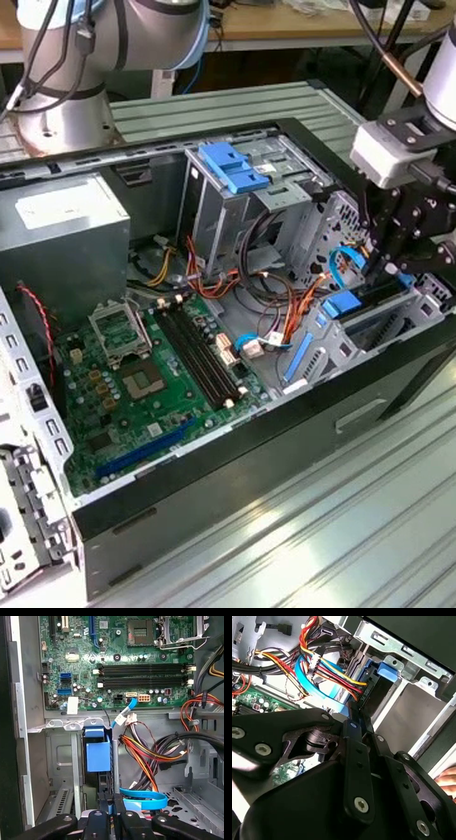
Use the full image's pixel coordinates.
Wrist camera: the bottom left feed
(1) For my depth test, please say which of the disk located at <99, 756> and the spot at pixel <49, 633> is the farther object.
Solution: the spot at pixel <49, 633>
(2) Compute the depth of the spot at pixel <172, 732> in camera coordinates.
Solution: ~33.1 centimetres
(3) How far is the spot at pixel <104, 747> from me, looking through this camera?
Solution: ~16.5 centimetres
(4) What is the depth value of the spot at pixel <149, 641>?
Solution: ~30.1 centimetres
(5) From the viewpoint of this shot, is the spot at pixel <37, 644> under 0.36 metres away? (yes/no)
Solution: yes
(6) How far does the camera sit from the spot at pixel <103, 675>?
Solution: ~29.4 centimetres
